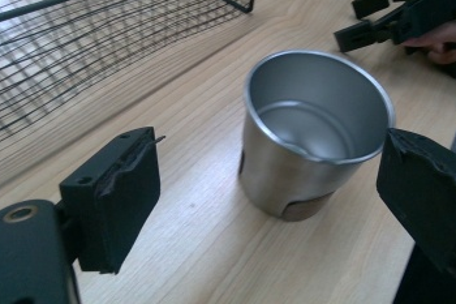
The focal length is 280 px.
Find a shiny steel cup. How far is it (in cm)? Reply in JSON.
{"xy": [321, 116], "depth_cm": 19.3}
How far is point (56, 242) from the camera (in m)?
0.057
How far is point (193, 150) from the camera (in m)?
0.217
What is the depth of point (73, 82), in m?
0.238
